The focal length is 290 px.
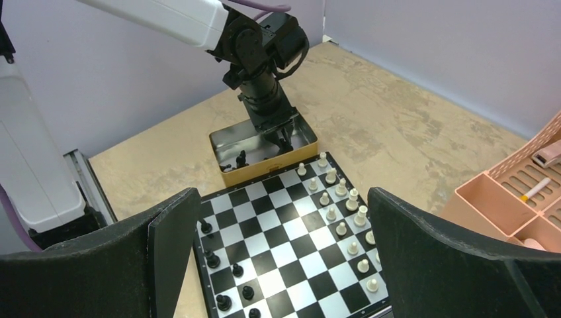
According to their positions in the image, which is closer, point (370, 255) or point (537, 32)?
point (370, 255)

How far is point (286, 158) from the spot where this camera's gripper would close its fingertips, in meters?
0.371

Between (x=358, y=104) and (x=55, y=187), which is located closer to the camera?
(x=55, y=187)

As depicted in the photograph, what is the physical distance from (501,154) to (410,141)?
16.9cm

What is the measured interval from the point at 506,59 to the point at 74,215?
29.62 inches

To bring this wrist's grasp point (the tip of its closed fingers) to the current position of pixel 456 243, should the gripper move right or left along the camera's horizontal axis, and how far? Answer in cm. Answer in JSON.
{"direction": "right", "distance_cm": 4.7}

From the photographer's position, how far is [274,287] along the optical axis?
1.308 ft

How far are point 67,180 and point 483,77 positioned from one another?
742 mm

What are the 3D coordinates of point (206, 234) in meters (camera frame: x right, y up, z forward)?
(-0.127, -0.113, 0.456)

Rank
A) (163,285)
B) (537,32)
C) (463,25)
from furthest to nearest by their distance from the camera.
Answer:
(463,25) > (537,32) > (163,285)

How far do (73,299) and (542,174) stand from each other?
26.49 inches

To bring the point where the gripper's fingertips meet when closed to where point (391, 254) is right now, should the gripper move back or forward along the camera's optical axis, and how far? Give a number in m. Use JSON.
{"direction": "back", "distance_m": 0.032}

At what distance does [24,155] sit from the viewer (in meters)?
0.274

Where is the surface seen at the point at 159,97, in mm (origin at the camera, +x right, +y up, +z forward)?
(-293, 155, 665)

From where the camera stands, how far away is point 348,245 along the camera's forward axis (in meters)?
0.429

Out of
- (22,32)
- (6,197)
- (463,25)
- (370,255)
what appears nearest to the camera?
(6,197)

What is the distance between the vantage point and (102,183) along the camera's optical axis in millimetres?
557

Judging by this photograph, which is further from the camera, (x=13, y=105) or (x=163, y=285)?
(x=13, y=105)

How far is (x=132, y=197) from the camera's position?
531 mm

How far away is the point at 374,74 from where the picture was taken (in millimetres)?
739

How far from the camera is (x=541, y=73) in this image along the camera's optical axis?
518mm

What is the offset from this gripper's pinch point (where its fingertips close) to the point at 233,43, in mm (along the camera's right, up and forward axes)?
(-62, 159, 194)

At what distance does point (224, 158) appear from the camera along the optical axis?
57.1cm

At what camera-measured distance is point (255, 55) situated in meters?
0.372

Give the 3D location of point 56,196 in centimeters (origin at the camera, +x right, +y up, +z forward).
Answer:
(-25.1, -3.6, 31.1)

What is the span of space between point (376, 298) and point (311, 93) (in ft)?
1.562

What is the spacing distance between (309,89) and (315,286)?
0.476 metres
